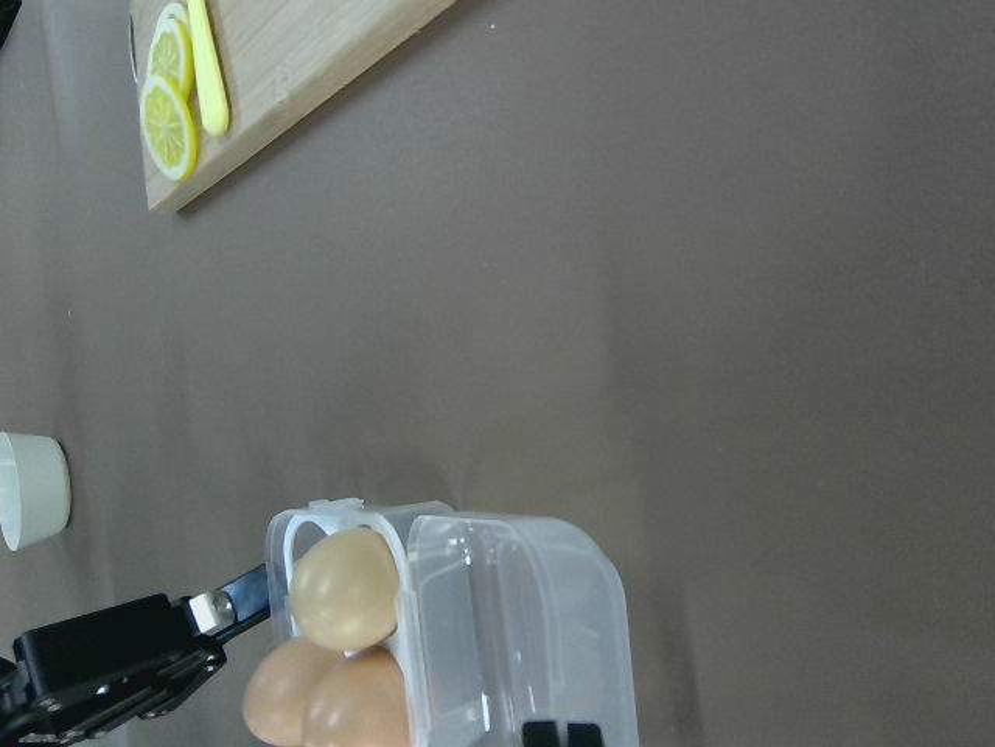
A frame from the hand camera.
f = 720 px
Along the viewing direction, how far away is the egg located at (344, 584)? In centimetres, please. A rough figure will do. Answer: approximately 26 cm
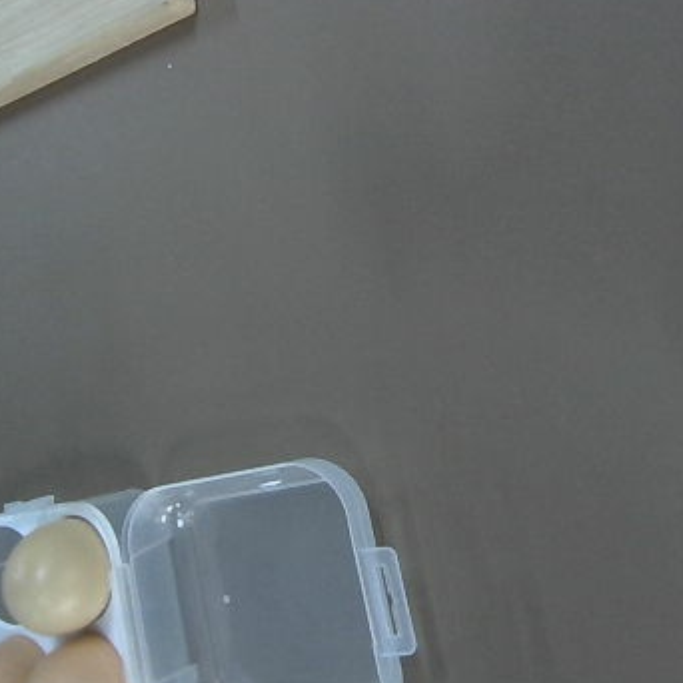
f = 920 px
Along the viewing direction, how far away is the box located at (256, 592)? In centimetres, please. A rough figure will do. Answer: approximately 37 cm
